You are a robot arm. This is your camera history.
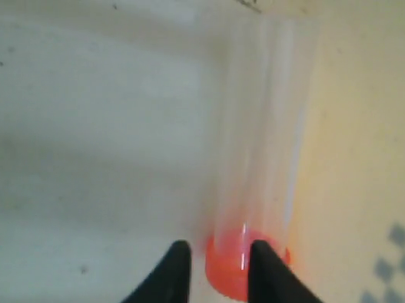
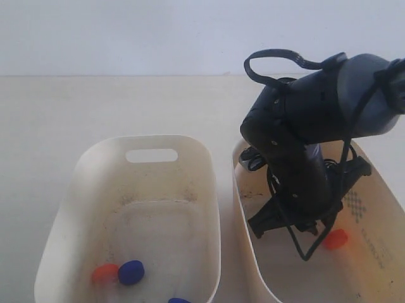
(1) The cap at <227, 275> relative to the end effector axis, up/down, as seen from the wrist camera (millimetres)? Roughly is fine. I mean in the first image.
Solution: Down: 19 mm
